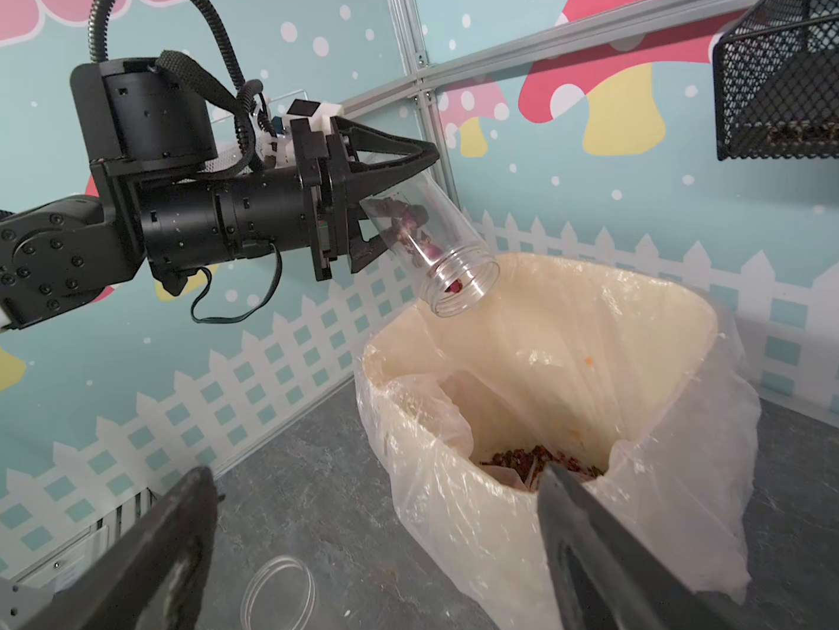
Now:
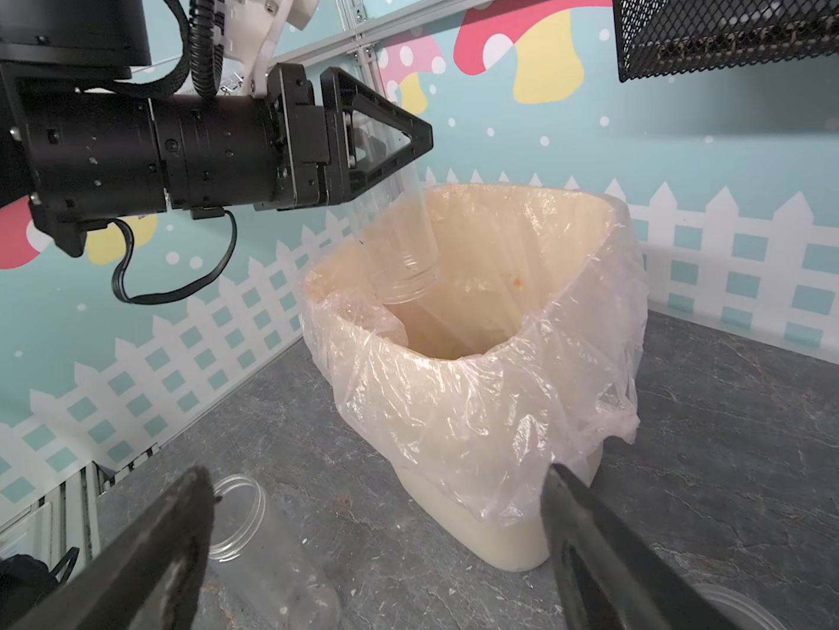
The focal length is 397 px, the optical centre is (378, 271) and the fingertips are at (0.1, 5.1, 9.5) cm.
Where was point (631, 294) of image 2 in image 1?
[739, 421]
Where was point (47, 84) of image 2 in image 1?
[154, 182]
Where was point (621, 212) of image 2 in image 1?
[723, 317]
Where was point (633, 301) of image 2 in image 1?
[741, 429]
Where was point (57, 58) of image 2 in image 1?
[167, 165]
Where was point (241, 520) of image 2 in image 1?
[291, 614]
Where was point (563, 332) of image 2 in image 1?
[660, 472]
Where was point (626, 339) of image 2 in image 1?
[733, 476]
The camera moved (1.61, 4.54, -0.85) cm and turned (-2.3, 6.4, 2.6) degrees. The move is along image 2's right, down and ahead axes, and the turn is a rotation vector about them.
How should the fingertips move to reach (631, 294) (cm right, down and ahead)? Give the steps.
Same point in image 1: (739, 421)
Lens distortion: small, but non-square pixels can throw off triangulation
Estimated depth ≈ 25.2 cm
Right of the camera = (x - centre x) * depth / focal length = (631 - 378) * 25.2 / 397 = 16.1 cm
Down from the camera = (y - centre y) * depth / focal length = (294 - 271) * 25.2 / 397 = 1.5 cm
Offset = (right, down, depth) - fingertips = (16.1, 1.5, 25.2) - (0.1, 5.1, 9.5) = (16.0, -3.6, 15.7) cm
Would closing now pinch that exact spot? no
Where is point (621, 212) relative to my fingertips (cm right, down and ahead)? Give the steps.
Same point in image 1: (723, 317)
Lens distortion: small, but non-square pixels can throw off triangulation
Estimated depth ≈ 27.9 cm
Right of the camera ≈ 17.1 cm
Down from the camera ≈ -3.9 cm
Offset = (right, down, depth) - fingertips = (17.1, -3.9, 27.9) - (0.1, 5.1, 9.5) = (17.0, -9.0, 18.4) cm
Would closing now pinch that exact spot? no
